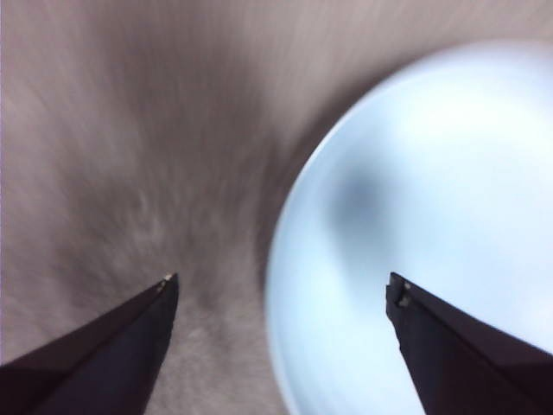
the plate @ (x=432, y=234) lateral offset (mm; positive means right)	71
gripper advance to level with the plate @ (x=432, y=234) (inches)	2
